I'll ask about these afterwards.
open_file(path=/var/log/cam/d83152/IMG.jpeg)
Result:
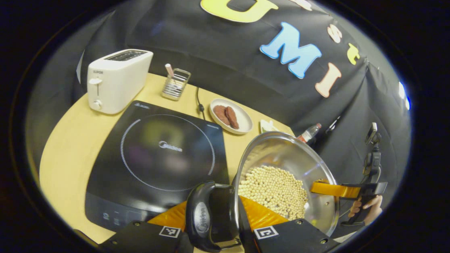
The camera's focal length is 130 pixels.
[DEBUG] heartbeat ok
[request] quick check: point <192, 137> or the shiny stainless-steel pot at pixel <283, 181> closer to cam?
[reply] the shiny stainless-steel pot at pixel <283, 181>
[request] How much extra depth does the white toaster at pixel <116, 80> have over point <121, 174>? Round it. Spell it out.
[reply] five centimetres
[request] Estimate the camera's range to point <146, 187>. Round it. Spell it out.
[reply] seventeen centimetres
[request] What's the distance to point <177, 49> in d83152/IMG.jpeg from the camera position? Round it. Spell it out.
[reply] forty-eight centimetres
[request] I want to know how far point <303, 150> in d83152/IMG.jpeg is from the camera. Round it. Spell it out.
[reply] twenty-five centimetres
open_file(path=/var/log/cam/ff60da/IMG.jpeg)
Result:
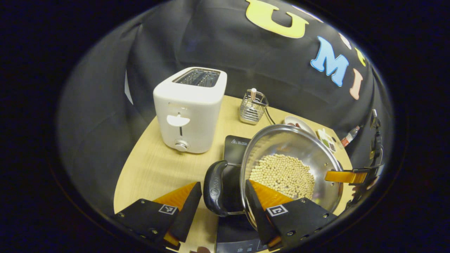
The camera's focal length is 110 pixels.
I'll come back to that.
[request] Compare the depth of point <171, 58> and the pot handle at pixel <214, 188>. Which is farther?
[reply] point <171, 58>
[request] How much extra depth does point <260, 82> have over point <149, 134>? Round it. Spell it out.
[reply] twenty-two centimetres
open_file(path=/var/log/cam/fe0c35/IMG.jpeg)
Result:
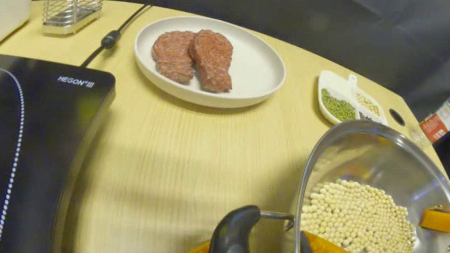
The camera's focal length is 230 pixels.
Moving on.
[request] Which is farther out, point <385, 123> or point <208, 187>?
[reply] point <385, 123>
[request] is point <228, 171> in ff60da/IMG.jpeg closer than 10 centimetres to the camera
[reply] no
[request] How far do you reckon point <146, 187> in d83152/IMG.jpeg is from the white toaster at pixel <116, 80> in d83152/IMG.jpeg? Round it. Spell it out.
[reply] twenty-eight centimetres
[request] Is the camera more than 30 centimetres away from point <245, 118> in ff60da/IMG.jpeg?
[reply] yes
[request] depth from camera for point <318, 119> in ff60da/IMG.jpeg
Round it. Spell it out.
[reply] sixty-two centimetres
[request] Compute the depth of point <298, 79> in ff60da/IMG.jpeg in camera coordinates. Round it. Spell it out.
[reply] forty-five centimetres
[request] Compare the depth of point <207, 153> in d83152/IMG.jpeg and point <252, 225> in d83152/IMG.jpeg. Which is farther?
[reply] point <207, 153> in d83152/IMG.jpeg
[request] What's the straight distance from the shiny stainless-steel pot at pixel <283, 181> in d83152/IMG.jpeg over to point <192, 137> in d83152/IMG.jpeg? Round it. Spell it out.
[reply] twenty-five centimetres
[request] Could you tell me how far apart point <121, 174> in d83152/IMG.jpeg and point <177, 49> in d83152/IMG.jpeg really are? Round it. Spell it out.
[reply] sixty-one centimetres
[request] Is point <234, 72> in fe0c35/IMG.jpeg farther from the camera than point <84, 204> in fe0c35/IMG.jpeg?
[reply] yes
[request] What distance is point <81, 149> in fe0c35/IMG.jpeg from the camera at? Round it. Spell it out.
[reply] thirteen centimetres
